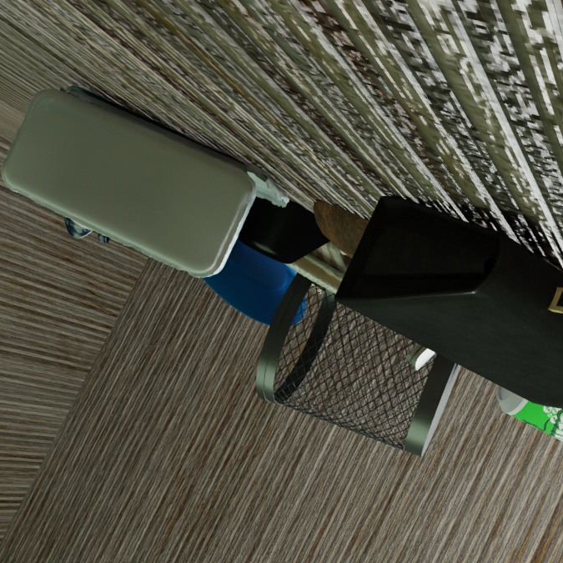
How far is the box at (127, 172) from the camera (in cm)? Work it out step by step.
Opposite edges: (36, 95), (282, 205)
Real size ≈ 22.7 cm
Size in the image = √((282 - 36)² + (205 - 95)²) = 269 px
Focal length ≈ 770 px
Distance = focal length · real size / size in the image = 770 · 22.7 / 269 = 65.0 cm
